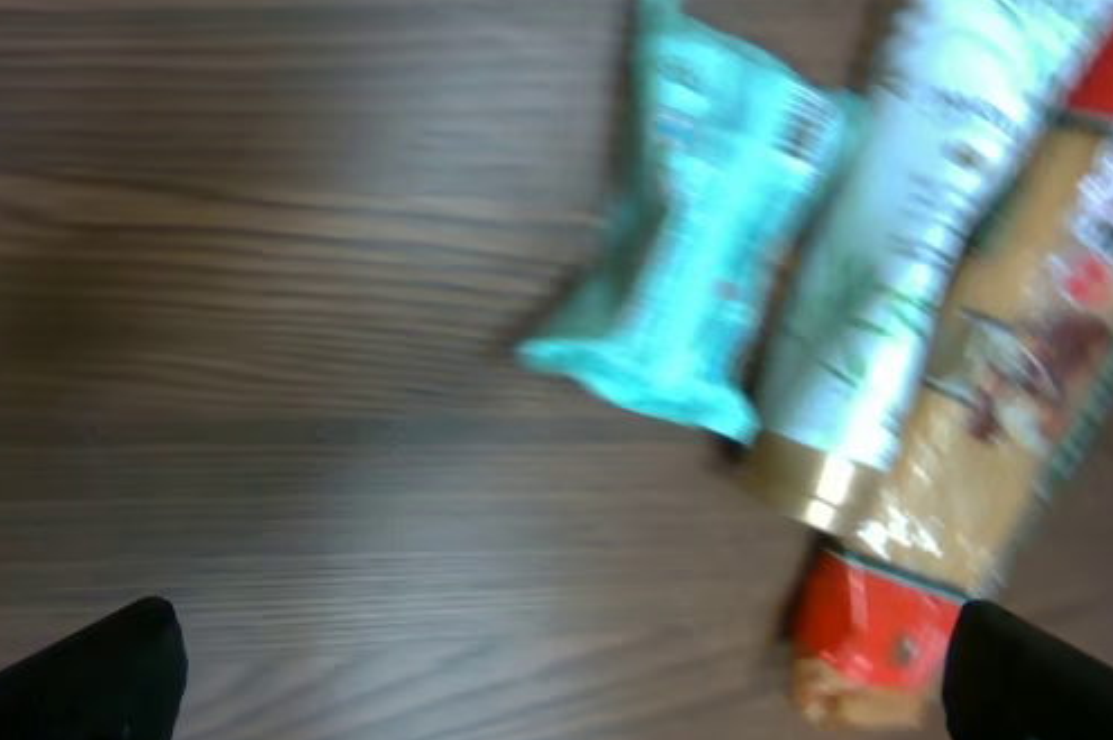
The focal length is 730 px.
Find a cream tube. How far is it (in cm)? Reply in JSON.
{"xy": [990, 45], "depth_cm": 23.4}
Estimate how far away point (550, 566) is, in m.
0.279
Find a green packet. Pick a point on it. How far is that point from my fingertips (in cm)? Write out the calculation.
Where the fingertips would meet: pixel (545, 641), depth ~ 9.5 cm
Green packet: pixel (741, 133), depth ~ 22.0 cm
Forward = object depth - fingertip depth = 22.0 - 9.5 = 12.5 cm
Right of the fingertips ~ 5.8 cm
Down from the fingertips ~ -11.0 cm
Distance = sqrt(forward**2 + right**2 + down**2) = sqrt(12.5**2 + 5.8**2 + (-11.0)**2) = 17.6 cm
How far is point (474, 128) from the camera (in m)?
0.226
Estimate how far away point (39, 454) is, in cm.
22.1
